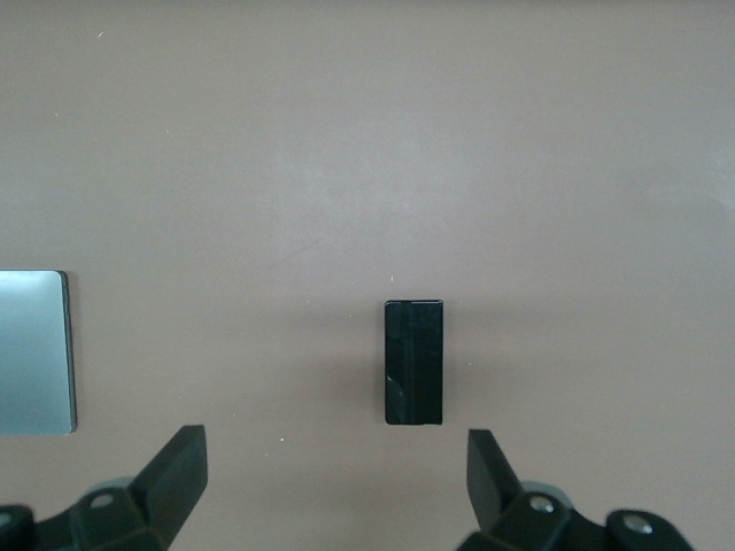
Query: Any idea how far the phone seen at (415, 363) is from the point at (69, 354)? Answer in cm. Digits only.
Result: 43.9
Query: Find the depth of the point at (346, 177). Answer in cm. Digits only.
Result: 54.2
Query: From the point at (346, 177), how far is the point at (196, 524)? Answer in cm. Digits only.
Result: 49.1
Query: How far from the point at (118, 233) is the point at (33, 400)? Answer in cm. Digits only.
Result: 24.2
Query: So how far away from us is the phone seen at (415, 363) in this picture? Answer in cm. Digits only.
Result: 54.7
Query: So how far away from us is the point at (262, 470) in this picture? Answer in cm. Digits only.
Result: 57.2
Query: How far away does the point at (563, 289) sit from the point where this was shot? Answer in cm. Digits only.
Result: 54.6
